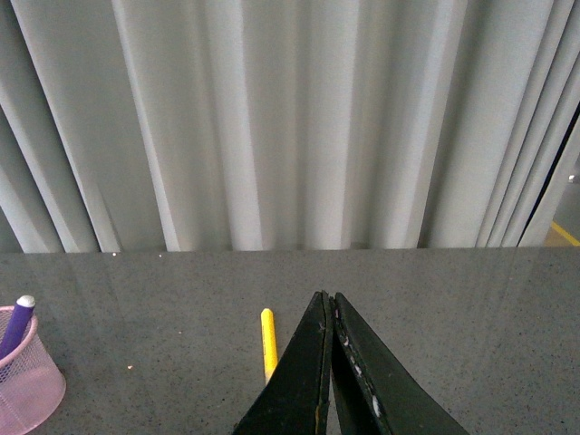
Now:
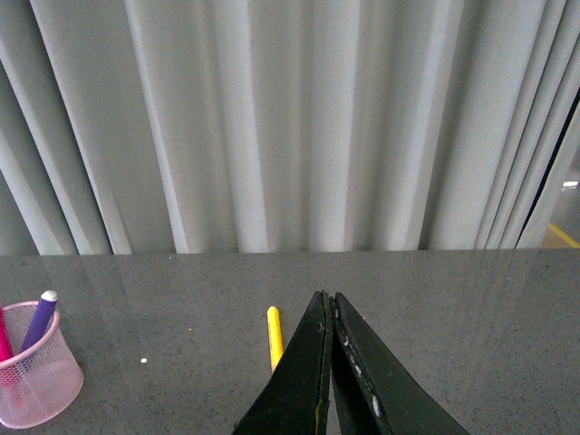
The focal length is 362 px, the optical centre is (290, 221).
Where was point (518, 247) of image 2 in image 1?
[521, 246]
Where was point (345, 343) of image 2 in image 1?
on the gripper
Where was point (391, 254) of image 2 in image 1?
[389, 252]
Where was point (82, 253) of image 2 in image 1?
[67, 250]
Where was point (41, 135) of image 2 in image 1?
[21, 127]
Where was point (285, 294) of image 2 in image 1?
[280, 295]
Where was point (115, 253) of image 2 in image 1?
[103, 250]
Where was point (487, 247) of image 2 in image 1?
[488, 246]
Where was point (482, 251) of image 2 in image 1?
[484, 249]
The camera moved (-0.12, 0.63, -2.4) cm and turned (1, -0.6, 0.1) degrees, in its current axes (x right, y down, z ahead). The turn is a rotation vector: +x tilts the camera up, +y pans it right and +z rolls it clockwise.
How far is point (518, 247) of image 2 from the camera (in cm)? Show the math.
Match in image 1: (521, 246)
Lens distortion: small
With the camera's turn undone = (521, 246) rotated by (-1, 0.6, -0.1) degrees = (527, 252)
Shift in x = 527 - 518 = 9 px, too small to triangulate
Depth by eye ≈ 64.8 cm
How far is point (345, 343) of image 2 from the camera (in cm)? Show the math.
Match in image 1: it moves with the camera, so can't triangulate
Depth by eye ≈ 7.6 cm
